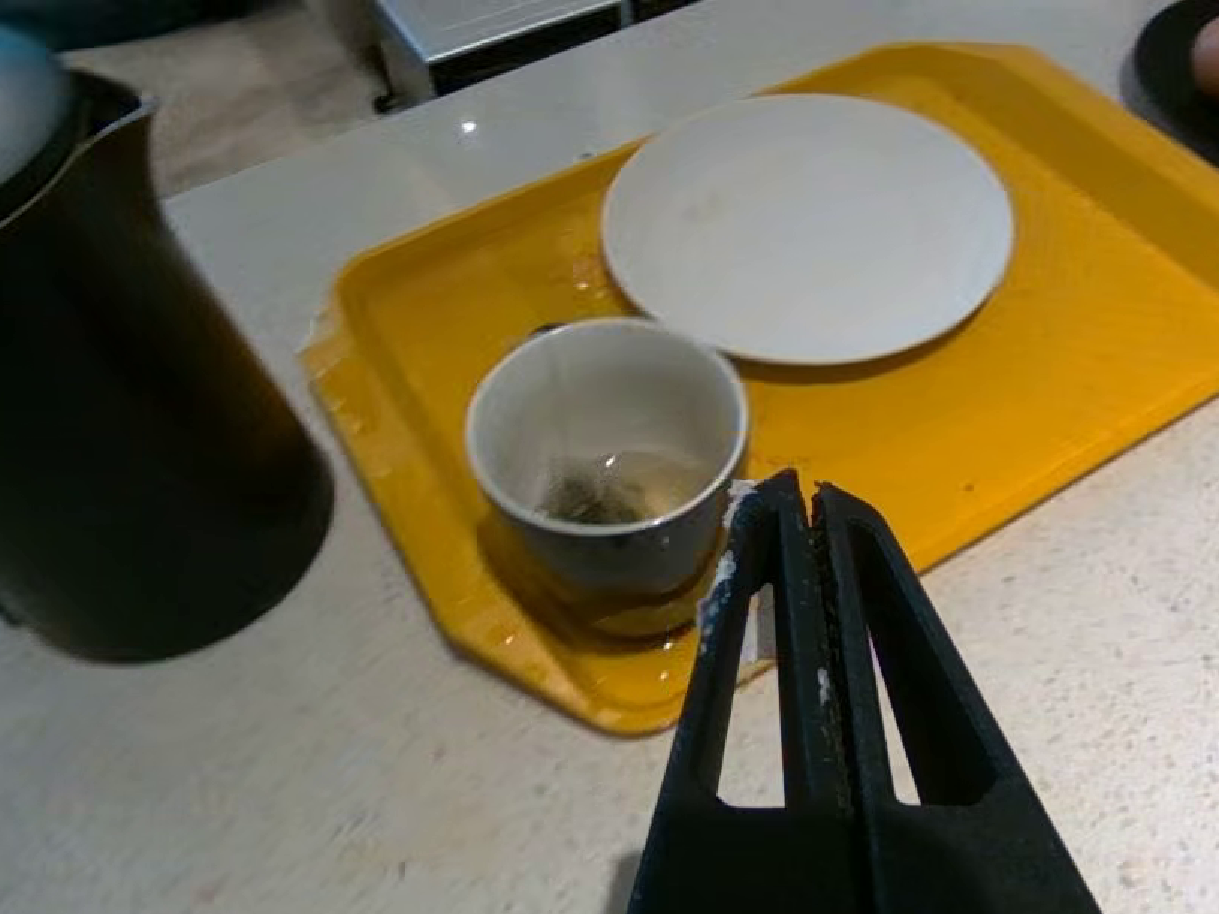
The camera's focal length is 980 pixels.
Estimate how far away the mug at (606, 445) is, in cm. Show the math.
True size ≈ 9.7 cm
Endpoints: (606, 319), (606, 602)
Size in the image = 602 - 319 = 283 px
Depth = focal length · true size / size in the image = 980 · 9.7 / 283 = 33.6 cm
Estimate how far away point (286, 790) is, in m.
0.34
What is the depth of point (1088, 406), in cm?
43.7
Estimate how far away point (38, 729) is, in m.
0.36
